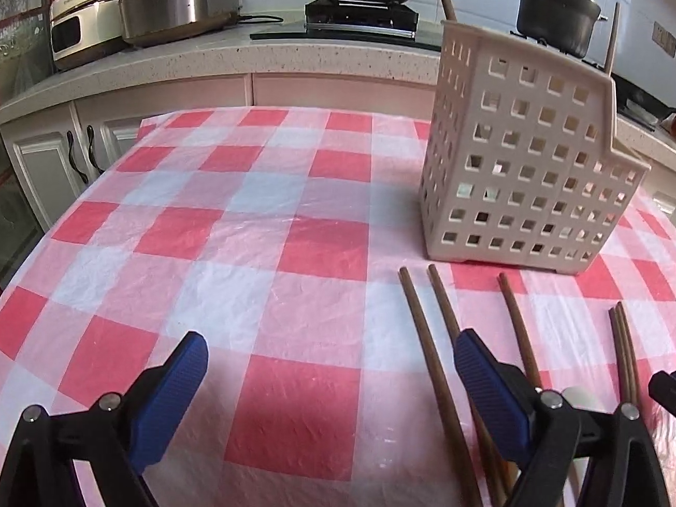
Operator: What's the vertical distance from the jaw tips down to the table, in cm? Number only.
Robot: 3.3
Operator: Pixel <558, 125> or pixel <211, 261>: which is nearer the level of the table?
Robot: pixel <211, 261>
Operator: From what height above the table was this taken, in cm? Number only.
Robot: 14.7
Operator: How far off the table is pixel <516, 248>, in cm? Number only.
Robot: 1.9
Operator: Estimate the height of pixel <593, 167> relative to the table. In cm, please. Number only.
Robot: 9.3
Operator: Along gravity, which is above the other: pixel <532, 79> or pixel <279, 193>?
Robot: pixel <532, 79>
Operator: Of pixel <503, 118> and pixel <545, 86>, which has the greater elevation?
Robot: pixel <545, 86>
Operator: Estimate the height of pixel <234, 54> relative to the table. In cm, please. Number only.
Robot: 8.6
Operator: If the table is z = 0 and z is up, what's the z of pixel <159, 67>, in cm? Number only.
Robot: 8.0
